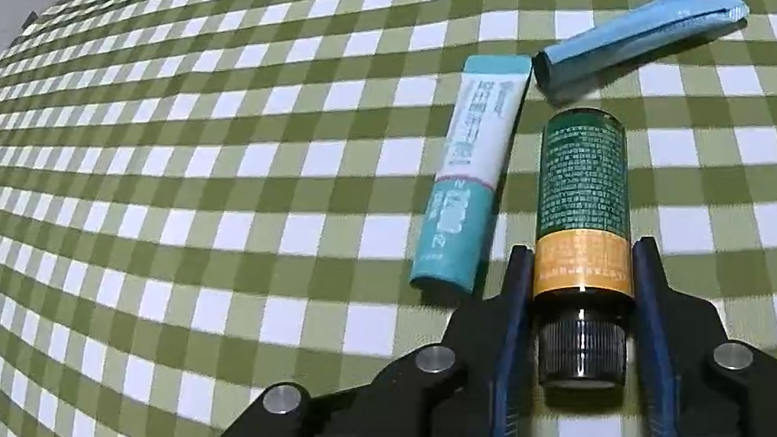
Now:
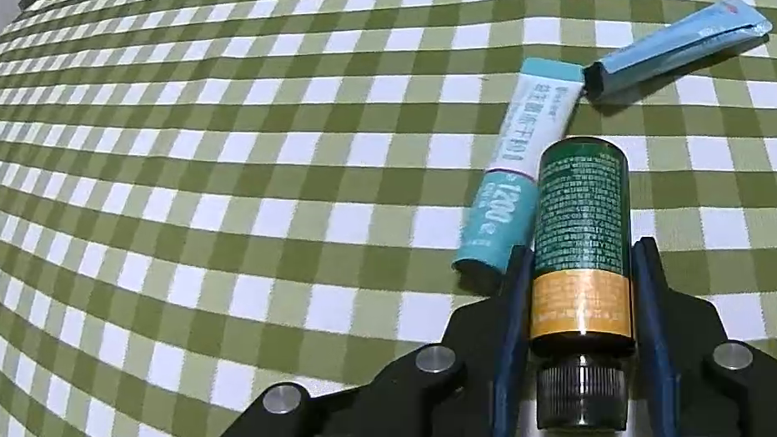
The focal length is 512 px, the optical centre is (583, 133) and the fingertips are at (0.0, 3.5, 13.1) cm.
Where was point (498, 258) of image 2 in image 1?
[455, 271]
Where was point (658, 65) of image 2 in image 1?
[614, 53]
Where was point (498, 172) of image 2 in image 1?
[445, 179]
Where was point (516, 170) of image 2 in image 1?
[464, 175]
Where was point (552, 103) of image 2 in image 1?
[496, 101]
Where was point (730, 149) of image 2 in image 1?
[696, 142]
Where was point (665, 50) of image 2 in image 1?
[622, 37]
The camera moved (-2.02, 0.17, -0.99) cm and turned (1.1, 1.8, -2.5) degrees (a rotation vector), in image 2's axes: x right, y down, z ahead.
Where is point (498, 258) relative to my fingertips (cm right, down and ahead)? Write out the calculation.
Match in image 1: (455, 271)
Lens distortion: too large to triangulate
Depth ≈ 12.9 cm
Right of the camera = (x − centre x) × depth ÷ focal length = (498 − 583) × 12.9 ÷ 512 = -2.1 cm
Down from the camera = (y − centre y) × depth ÷ focal length = (258 − 133) × 12.9 ÷ 512 = 3.1 cm
Offset = (right, down, depth) − fingertips = (-2.1, 3.1, 12.9) − (0.0, 3.5, 13.1) = (-2.1, -0.4, -0.2) cm
Is that point where the fingertips would close? maybe
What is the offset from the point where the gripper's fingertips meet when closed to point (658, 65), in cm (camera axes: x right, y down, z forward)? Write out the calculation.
Match in image 1: (614, 53)
Lens distortion: small
With the camera's turn undone = (614, 53) rotated by (-1.1, -1.8, 2.5) degrees = (601, 64)
Shift in x = 601 − 658 = -57 px
Pixels from centre = 601 − 583 = 18 px
Depth = (focal length × move right − pixels from centre × move ahead) ÷ shift = (512 × (-2.02) − 18 × (-0.99)) ÷ (-57) = (-1034.24 − (-17.82)) ÷ (-57) = -1016.42 ÷ (-57) = 17.8 cm
Right of the camera = (x − centre x) × depth ÷ focal length = (658 − 583) × 17.8 ÷ 512 = 2.6 cm
Down from the camera = (y − centre y) × depth ÷ focal length = (65 − 133) × 17.8 ÷ 512 = -2.4 cm
Offset = (right, down, depth) − fingertips = (2.6, -2.4, 17.8) − (0.0, 3.5, 13.1) = (2.6, -5.9, 4.7) cm
Is that point where the fingertips would close? no
